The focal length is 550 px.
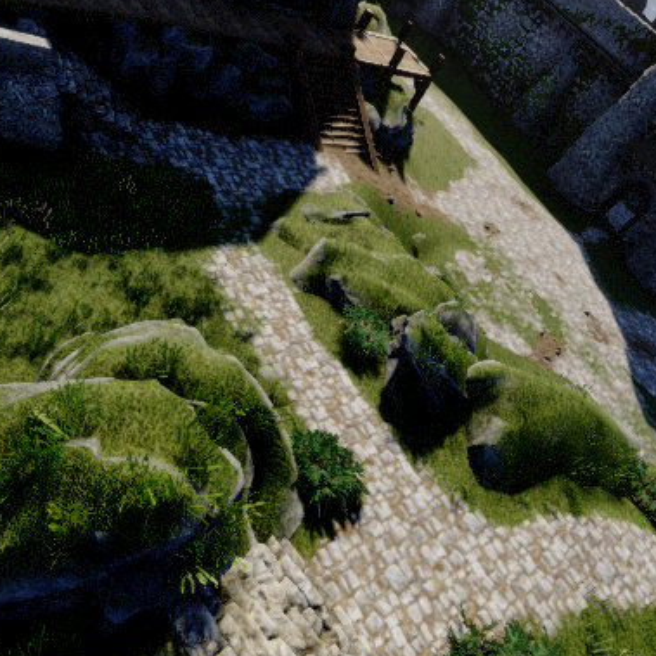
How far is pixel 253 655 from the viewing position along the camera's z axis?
8.16 meters

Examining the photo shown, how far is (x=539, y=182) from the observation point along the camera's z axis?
3769cm

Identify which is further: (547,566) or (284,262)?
(284,262)

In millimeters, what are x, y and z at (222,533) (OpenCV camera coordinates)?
(-1506, 2996, 8285)

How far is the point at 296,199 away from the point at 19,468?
14.5m

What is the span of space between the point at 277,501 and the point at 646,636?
9.82 meters

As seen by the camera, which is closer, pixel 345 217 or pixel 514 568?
pixel 514 568

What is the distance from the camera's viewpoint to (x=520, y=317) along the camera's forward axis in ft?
83.0

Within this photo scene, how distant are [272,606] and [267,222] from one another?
12.1 meters

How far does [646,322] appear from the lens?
31.7 metres

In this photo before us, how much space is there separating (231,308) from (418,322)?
16.8 ft

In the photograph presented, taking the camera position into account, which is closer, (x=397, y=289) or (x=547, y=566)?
(x=547, y=566)

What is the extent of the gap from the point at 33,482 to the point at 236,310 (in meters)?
8.57

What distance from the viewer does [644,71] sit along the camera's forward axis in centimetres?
3350

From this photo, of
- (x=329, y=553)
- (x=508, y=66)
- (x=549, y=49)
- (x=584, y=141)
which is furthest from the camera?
(x=508, y=66)

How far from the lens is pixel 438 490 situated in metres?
13.7

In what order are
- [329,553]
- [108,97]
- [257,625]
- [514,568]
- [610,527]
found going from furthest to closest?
[108,97]
[610,527]
[514,568]
[329,553]
[257,625]

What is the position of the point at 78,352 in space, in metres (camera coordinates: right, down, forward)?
(-4.40, 0.42, 10.21)

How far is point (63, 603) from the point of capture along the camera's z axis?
6978 mm

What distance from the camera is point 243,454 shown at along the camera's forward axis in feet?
33.5

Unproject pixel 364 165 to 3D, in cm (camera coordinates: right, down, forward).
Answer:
(168, -718, 2410)

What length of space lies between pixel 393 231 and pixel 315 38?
9276mm

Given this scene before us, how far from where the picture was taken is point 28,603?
6.77 m
